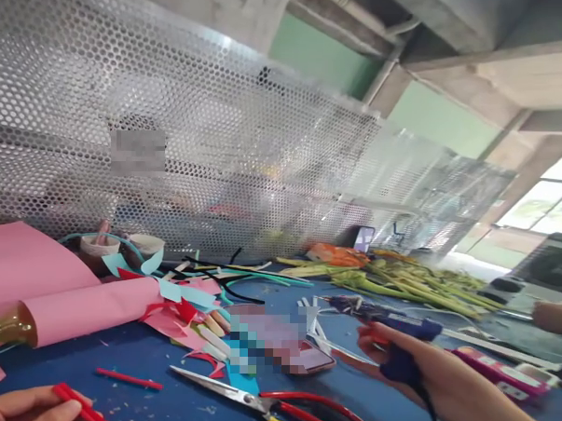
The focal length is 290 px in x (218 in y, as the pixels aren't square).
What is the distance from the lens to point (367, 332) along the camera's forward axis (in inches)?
14.44

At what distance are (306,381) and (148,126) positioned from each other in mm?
1216

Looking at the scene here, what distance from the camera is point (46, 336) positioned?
0.658 ft

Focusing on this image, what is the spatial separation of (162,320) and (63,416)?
0.222m

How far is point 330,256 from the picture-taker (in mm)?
947

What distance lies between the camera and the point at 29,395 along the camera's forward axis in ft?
0.409

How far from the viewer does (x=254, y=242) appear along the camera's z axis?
82.5 centimetres

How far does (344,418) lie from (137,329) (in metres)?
0.247

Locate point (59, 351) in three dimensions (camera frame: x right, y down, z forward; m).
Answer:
(-0.215, 0.189, 0.220)

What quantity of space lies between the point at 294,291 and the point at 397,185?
721mm

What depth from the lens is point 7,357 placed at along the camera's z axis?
184 mm

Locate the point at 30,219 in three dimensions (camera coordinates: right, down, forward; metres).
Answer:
(-0.482, 0.004, 0.475)

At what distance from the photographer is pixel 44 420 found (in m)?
0.113

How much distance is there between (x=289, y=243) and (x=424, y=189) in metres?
0.614

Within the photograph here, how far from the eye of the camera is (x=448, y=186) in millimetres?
1377

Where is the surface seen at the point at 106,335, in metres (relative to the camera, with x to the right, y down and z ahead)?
(-0.188, 0.189, 0.273)

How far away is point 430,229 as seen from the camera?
1.466 m
